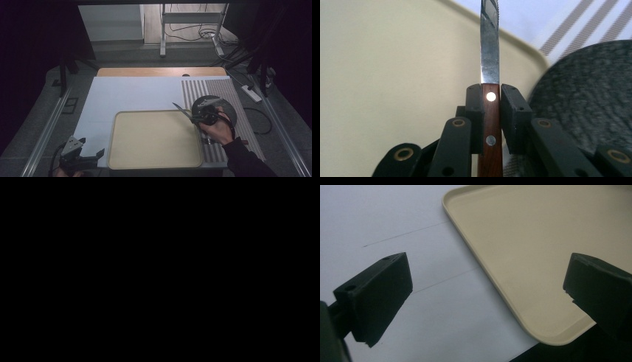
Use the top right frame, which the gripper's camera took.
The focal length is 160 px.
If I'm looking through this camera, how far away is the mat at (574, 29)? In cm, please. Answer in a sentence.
The camera sees the mat at (574, 29) at a depth of 18.8 centimeters.
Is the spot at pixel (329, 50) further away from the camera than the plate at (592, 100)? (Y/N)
Y
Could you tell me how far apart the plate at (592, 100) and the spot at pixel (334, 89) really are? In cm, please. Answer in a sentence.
The segment joining the plate at (592, 100) and the spot at pixel (334, 89) has a length of 28.1 centimeters.
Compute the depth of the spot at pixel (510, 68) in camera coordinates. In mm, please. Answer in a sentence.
Relative to the camera, the spot at pixel (510, 68) sits at a depth of 176 millimeters.
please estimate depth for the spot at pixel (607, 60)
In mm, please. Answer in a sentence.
The z-distance from the camera to the spot at pixel (607, 60) is 148 millimeters.
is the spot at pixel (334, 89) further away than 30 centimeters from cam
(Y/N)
N
